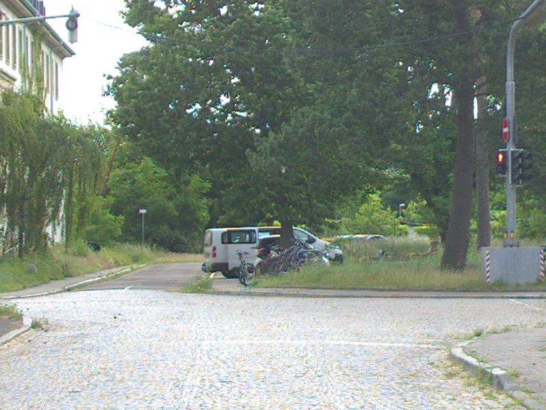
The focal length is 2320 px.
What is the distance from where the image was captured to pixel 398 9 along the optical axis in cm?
6334

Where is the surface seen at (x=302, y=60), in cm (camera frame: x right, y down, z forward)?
(98, -465, 7589)

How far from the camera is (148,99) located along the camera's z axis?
79.1 m

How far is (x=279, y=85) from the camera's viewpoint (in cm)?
7629

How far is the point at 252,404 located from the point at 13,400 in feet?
8.57

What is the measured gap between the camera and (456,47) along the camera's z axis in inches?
2449

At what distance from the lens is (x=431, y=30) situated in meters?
65.3

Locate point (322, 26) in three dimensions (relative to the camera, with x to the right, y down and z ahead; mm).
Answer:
(1615, -5762, 75872)

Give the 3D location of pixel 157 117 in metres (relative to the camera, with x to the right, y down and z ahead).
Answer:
(-3.83, -2.87, 77.24)

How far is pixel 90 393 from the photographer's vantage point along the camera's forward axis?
22.0 metres

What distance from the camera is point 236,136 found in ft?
254

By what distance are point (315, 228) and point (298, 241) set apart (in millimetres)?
5731

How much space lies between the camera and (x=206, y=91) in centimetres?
7801

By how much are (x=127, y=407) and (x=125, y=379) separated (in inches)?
152

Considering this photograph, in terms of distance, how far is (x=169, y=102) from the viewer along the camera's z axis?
7714 cm
